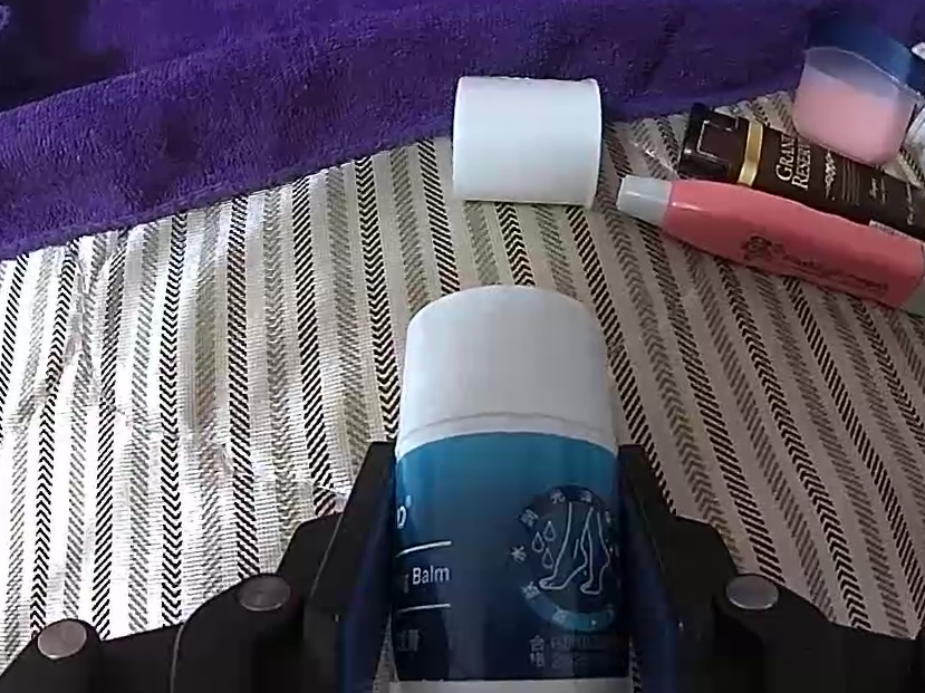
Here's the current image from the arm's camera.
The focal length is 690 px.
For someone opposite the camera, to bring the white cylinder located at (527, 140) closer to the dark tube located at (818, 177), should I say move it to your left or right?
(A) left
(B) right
A

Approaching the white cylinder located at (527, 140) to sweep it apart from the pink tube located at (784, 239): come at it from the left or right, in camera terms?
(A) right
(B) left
A

